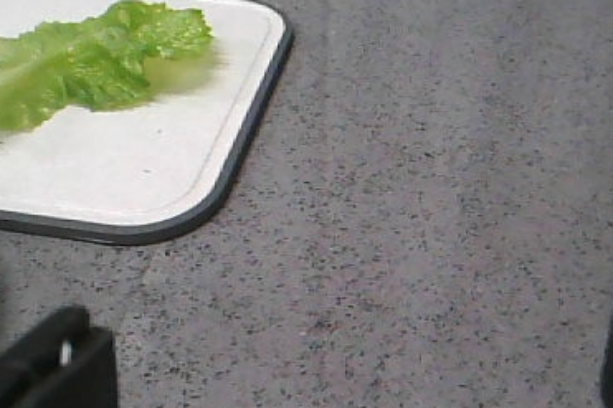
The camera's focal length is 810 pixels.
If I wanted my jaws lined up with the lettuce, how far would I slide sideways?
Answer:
Left: 14.7 cm.
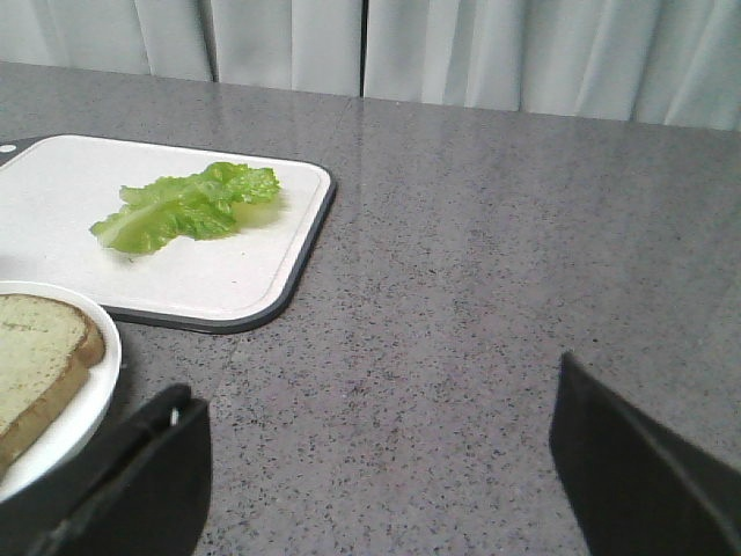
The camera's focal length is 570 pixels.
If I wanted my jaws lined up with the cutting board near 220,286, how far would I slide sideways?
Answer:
Left: 11.0 cm.
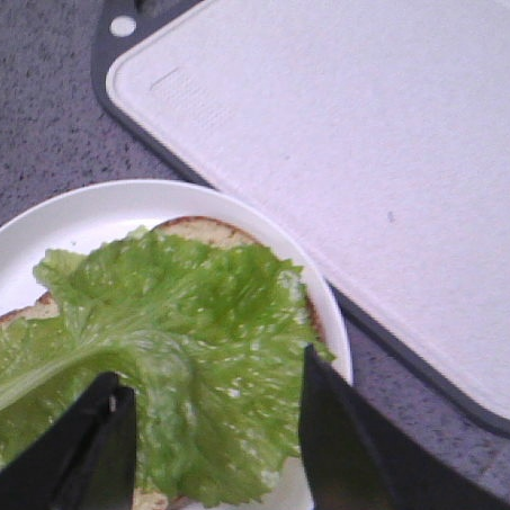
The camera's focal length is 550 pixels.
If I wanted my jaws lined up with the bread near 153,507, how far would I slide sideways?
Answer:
Left: 2.2 cm.
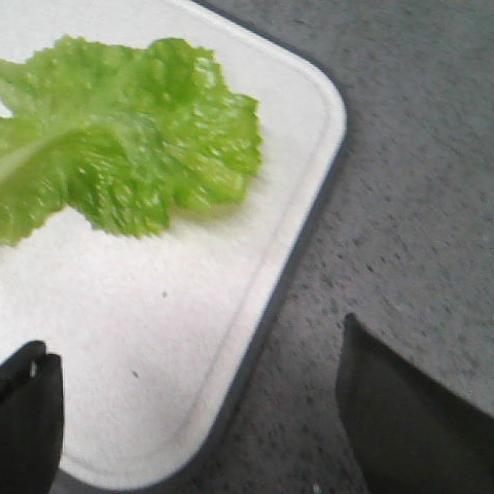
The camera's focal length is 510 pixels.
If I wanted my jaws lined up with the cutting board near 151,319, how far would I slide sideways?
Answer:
Left: 1.9 cm.
